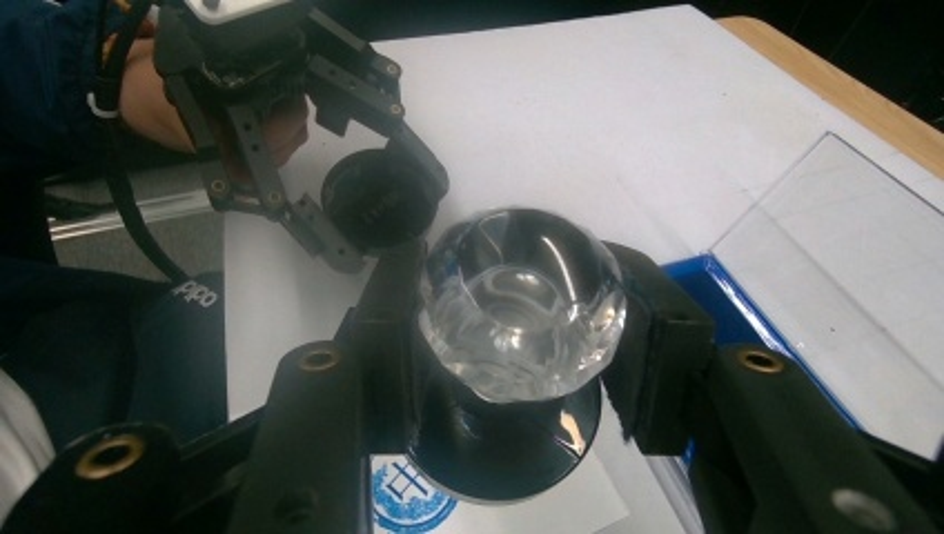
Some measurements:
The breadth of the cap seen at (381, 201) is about 0.049 m.
